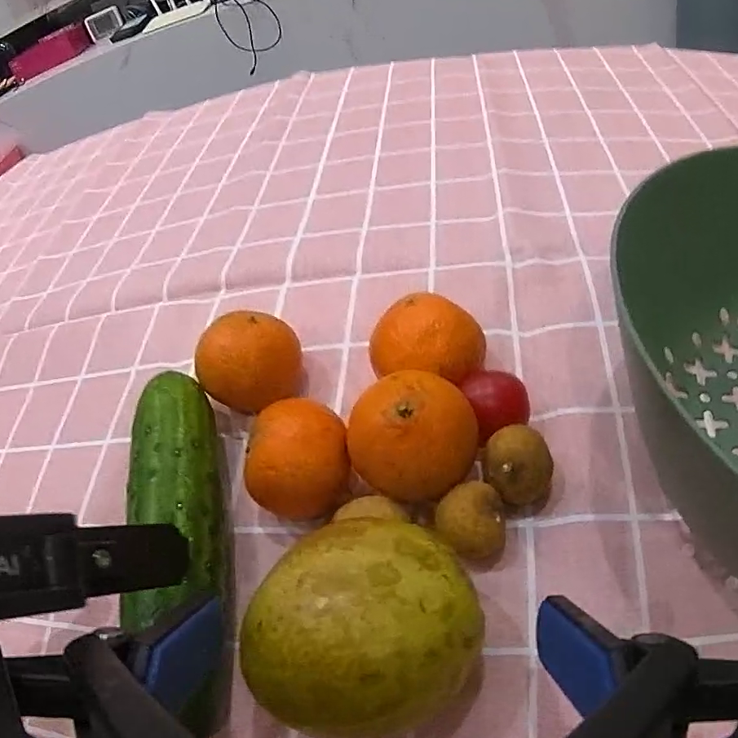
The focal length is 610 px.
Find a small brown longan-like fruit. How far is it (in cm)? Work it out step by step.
Pixel: (519, 464)
Edge pixels: (497, 430), (538, 507)
Size in pixels = sqrt((538 - 497)^2 + (507 - 430)^2) = 87 px
Real size: about 3.1 cm
Distance = focal length * real size / size in pixels = 610 * 3.1 / 87 = 21.7 cm
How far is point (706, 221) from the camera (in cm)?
20.6
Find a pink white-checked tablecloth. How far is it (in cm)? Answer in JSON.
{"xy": [391, 154], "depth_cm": 38.0}
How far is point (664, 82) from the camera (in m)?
0.395
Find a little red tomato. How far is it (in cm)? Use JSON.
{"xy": [497, 398], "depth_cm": 22.0}
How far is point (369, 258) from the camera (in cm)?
31.5
